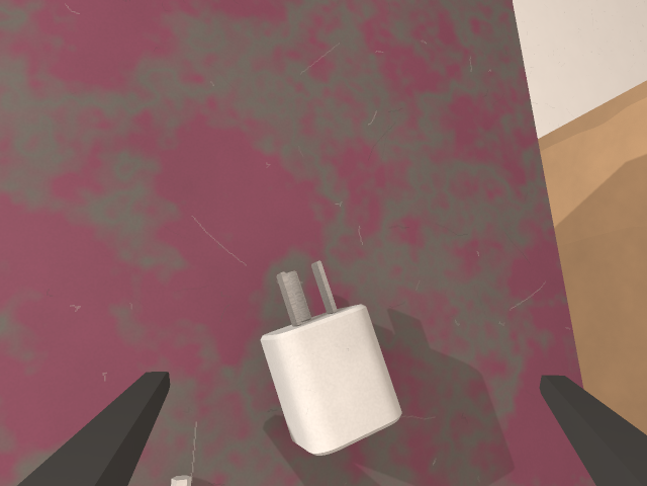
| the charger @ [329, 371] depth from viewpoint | 14.1 centimeters. |
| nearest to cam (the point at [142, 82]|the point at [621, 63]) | The point at [142, 82]. |
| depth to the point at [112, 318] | 15.5 centimeters. |
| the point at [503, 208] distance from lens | 21.7 centimeters. |
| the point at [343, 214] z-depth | 19.0 centimeters. |
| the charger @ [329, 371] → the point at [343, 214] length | 7.0 centimeters. |
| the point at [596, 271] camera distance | 54.2 centimeters. |
